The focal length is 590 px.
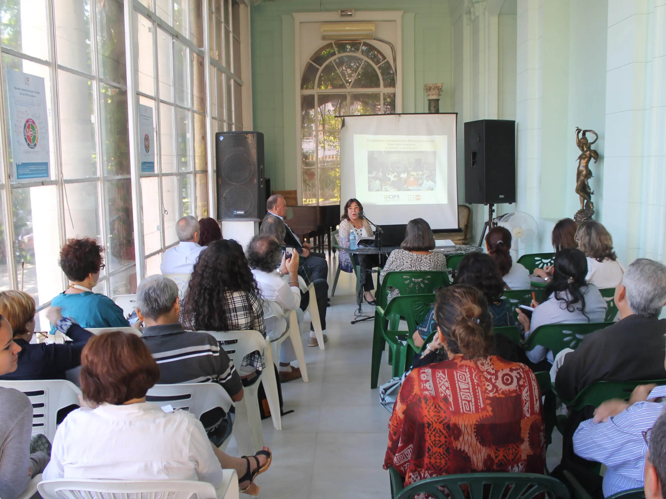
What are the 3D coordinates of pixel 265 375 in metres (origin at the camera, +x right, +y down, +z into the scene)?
(-0.36, 0.66, 3.09)

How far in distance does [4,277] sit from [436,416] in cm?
225

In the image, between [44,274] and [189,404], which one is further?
[44,274]

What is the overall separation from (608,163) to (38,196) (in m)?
4.05

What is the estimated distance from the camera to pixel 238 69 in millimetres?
9549

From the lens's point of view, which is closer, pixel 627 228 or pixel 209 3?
pixel 627 228

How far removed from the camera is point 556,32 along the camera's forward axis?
6.22 metres

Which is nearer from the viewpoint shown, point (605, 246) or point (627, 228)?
point (605, 246)

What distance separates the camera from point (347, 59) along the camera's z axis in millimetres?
10462

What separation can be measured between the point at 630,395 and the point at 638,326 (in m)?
0.26

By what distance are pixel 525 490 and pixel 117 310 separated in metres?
1.94

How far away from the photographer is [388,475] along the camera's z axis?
2.66 metres

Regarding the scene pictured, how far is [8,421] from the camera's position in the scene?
1.53m

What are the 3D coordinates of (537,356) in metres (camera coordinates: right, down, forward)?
(0.92, 0.48, 2.67)

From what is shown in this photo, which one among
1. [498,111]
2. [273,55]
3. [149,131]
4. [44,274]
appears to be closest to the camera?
[44,274]

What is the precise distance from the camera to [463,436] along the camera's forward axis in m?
1.62

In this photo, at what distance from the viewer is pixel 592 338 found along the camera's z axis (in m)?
2.10

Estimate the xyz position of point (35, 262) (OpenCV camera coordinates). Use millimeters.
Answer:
(-1601, 70, 3170)

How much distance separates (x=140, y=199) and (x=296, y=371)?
6.00 feet

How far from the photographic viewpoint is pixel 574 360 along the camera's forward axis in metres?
2.11

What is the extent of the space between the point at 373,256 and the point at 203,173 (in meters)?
2.38

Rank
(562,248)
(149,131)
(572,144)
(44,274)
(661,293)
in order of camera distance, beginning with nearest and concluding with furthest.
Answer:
(661,293) < (44,274) < (562,248) < (149,131) < (572,144)

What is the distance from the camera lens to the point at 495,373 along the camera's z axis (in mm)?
1644
